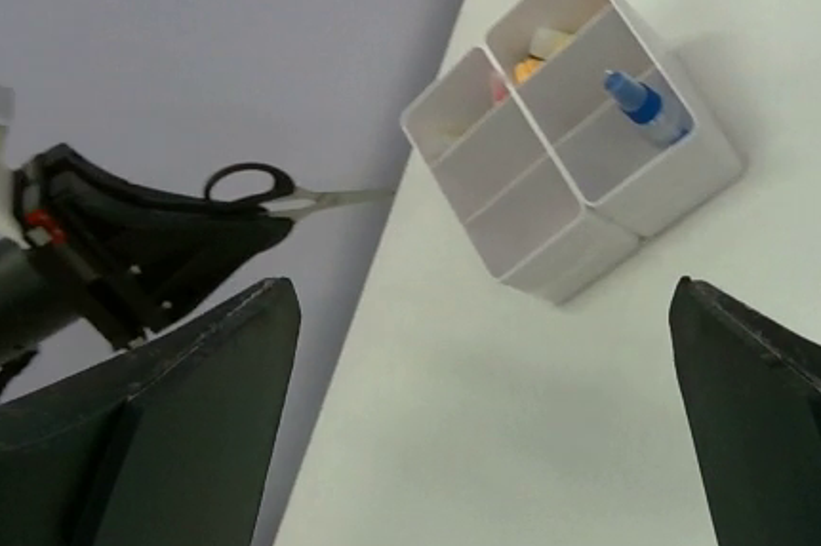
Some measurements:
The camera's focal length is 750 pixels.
<question>Gripper fingertips — closer to the white divided tray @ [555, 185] or the scissors?</question>
<answer>The scissors.</answer>
<question>distance gripper fingertips→the bottle?</question>
<answer>350 mm.</answer>
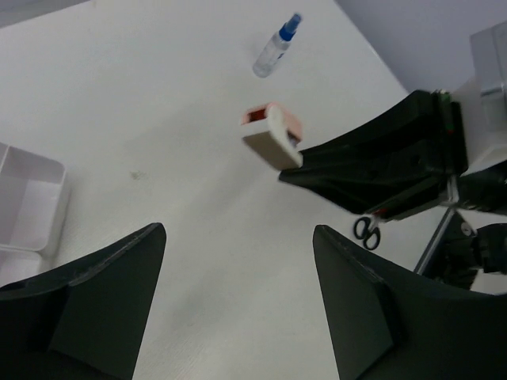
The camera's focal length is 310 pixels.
<question>distance gripper fingertips→the small pink-and-white stapler?</question>
<answer>100 mm.</answer>
